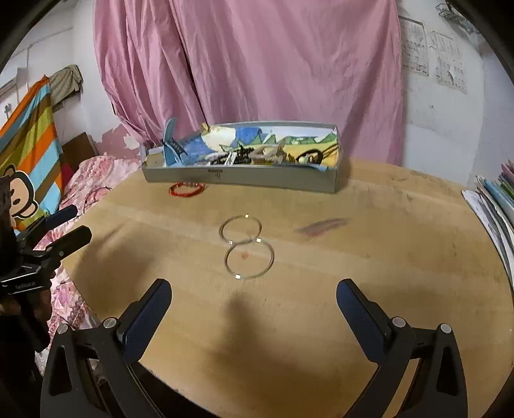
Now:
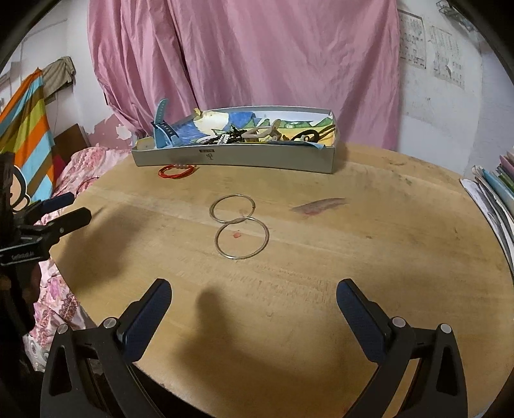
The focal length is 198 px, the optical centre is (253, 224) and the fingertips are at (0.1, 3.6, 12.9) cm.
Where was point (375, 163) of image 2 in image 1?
[378, 180]
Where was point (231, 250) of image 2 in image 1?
[239, 270]
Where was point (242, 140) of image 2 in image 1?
[249, 160]
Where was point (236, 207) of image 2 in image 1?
[244, 228]
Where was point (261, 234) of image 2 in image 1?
[266, 255]
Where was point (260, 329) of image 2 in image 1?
[264, 342]
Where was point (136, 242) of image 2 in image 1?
[148, 261]
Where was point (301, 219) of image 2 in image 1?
[303, 240]
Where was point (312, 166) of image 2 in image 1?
[315, 186]
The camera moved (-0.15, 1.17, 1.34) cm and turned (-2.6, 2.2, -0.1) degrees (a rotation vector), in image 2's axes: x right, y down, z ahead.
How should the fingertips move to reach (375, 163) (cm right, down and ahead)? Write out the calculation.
In image 1: (378, 180)
Lens distortion: too large to triangulate
Depth ≈ 24.1 cm
Right of the camera ≈ 17.9 cm
Down from the camera ≈ -8.9 cm
From the fingertips = (right, down, depth) − fingertips = (17.9, -8.9, 24.1) − (0.1, 3.6, 12.9) = (17.8, -12.5, 11.2) cm
Between the fingers? no
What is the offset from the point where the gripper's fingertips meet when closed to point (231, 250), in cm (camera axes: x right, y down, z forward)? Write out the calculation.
In image 1: (239, 270)
Lens distortion: small
With the camera's turn undone = (239, 270) rotated by (2.6, -2.2, 0.1) degrees = (231, 261)
Disparity in y = 261 − 250 = 11 px
Pixels from centre = 261 − 224 = 37 px
Depth = (focal length × move down − pixels from centre × move ahead) ÷ disparity = (198 × 1.17 − 37 × 1.34) ÷ 11 = (231.66 − 49.58) ÷ 11 = 182.08 ÷ 11 = 16.6 cm
Right of the camera = (x − centre x) × depth ÷ focal length = (231 − 253) × 16.6 ÷ 198 = -1.8 cm
Down from the camera = (y − centre y) × depth ÷ focal length = (250 − 224) × 16.6 ÷ 198 = 2.2 cm
From the fingertips = (right, down, depth) − fingertips = (-1.8, 2.2, 16.6) − (0.1, 3.6, 12.9) = (-1.9, -1.4, 3.7) cm
Between the fingers? no
